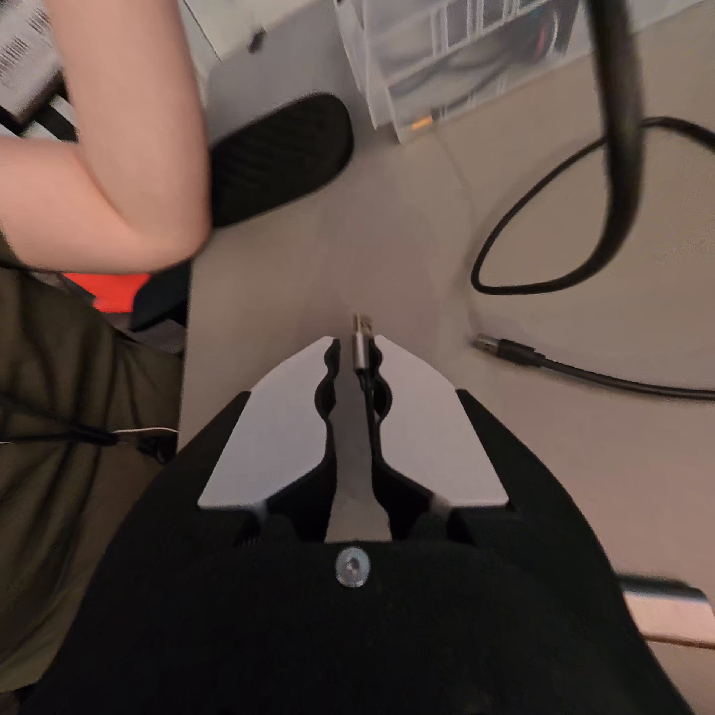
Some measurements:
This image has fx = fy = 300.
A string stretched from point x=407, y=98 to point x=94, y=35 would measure 20.1 cm.
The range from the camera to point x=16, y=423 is 22.5 cm.
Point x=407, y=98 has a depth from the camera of 23.6 cm.
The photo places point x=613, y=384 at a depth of 15.1 cm.
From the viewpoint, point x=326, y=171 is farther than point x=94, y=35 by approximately 10.5 cm.
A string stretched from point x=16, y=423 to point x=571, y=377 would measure 37.9 cm.
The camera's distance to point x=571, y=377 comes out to 16.3 cm.
